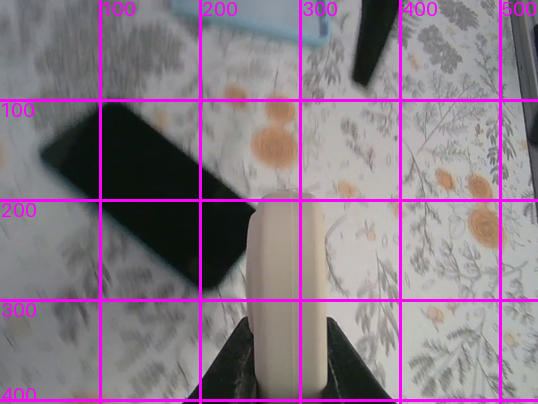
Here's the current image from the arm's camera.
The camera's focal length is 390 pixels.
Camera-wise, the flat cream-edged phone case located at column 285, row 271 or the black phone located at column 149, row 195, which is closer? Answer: the flat cream-edged phone case
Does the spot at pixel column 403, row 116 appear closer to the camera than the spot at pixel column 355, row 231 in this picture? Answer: no
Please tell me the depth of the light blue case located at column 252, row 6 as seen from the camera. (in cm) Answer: 37.7 centimetres
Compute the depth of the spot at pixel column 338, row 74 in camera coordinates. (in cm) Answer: 37.1 centimetres
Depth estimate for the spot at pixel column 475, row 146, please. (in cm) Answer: 38.3 centimetres
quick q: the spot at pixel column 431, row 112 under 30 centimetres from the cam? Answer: no
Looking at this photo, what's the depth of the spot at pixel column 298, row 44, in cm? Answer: 37.3 centimetres
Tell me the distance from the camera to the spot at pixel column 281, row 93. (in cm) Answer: 34.1 centimetres
